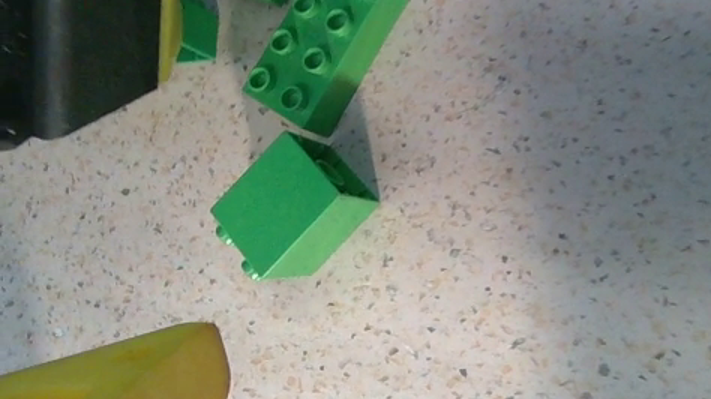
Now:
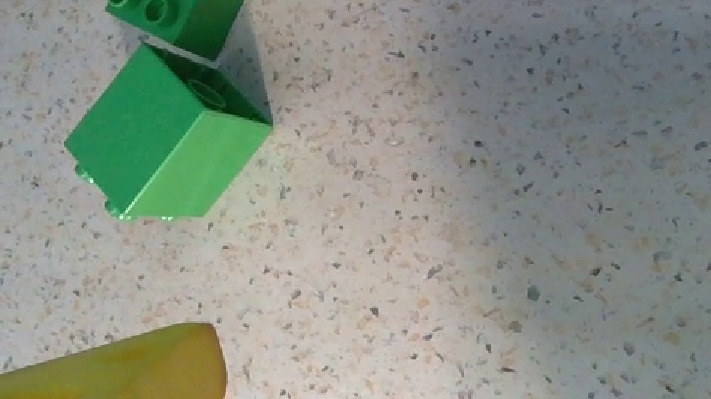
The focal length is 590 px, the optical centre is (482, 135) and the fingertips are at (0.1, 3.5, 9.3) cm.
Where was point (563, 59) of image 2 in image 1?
[640, 170]
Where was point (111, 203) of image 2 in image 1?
[249, 263]
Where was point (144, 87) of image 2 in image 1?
[283, 166]
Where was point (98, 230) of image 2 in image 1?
[214, 277]
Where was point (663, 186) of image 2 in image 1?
out of view
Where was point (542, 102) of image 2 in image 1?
[620, 206]
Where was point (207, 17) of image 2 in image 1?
[330, 103]
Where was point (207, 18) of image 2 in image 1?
[330, 105]
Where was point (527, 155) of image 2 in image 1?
[604, 250]
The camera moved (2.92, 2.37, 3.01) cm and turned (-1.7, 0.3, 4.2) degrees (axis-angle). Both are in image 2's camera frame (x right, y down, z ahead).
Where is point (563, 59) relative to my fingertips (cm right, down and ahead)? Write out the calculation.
Same point in image 1: (640, 170)
Lens distortion: small
Without the rotation = (640, 170) rotated by (1.7, -0.3, -4.2) degrees = (638, 141)
Parallax in y = 141 - 59 = 82 px
Pixels from centre = 141 - 135 = 6 px
Depth = (focal length * move down - pixels from centre * move ahead) / parallax = (590 * 2.37 - 6 * 3.01) / 82 = (1398.3 - 18.06) / 82 = 1380.24 / 82 = 16.8 cm
Right of the camera = (x - centre x) * depth / focal length = (563 - 482) * 16.8 / 590 = 2.3 cm
Down from the camera = (y - centre y) * depth / focal length = (59 - 135) * 16.8 / 590 = -2.2 cm
From the fingertips = (right, down, depth) - fingertips = (2.3, -2.2, 16.8) - (0.1, 3.5, 9.3) = (2.2, -5.7, 7.5) cm
Between the fingers? no
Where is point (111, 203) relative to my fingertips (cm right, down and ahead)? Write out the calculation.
Same point in image 1: (249, 263)
Lens distortion: small
Without the rotation = (249, 263) rotated by (1.7, -0.3, -4.2) degrees = (256, 262)
Parallax in x = 256 - 111 = 145 px
Pixels from centre = 256 - 482 = -226 px
Depth = (focal length * move right - pixels from centre * move ahead) / parallax = (590 * 2.92 - (-226) * 3.01) / 145 = (1722.8 - (-680.26)) / 145 = 2403.06 / 145 = 16.6 cm
Right of the camera: about -10.6 cm
Down from the camera: about 1.9 cm
From the fingertips = (right, down, depth) - fingertips = (-10.6, 1.9, 16.6) - (0.1, 3.5, 9.3) = (-10.7, -1.6, 7.3) cm
Between the fingers? no
